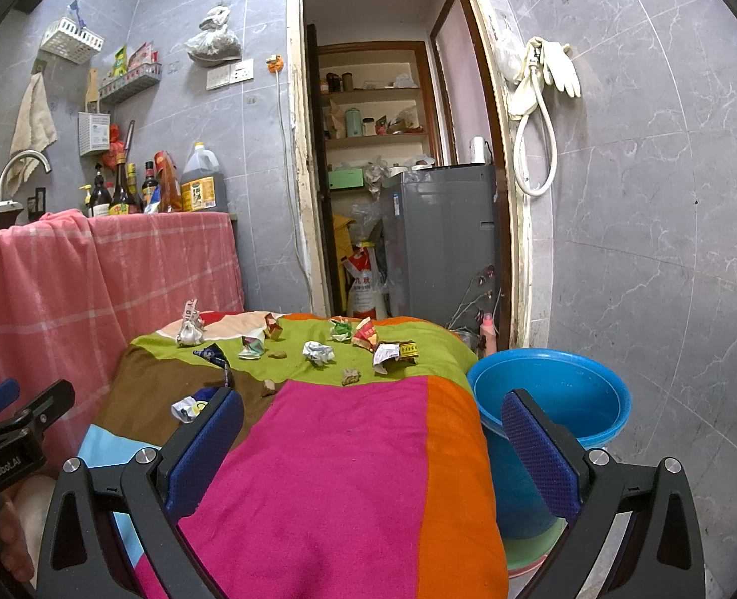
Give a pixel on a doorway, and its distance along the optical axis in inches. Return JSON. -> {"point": [377, 116], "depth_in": 79.8}
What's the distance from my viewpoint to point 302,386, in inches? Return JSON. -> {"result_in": 13.9}
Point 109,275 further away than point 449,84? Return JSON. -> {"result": false}
